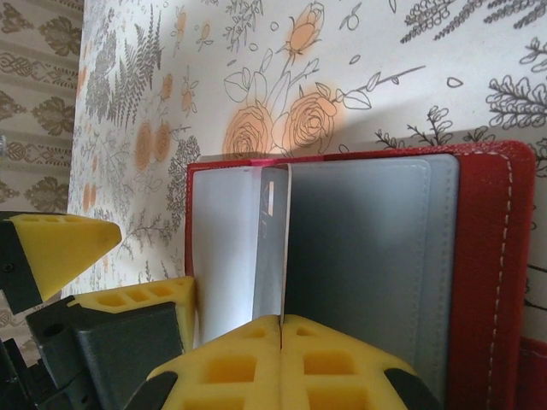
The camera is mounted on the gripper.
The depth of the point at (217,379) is 7.0 cm.
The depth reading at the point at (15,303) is 19.3 cm.
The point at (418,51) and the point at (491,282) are 6.4 cm apart.
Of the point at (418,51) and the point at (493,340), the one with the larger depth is the point at (418,51).
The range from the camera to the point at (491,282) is 7.1 cm.
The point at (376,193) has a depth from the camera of 8.8 cm.
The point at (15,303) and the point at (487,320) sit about 23.4 cm from each other.
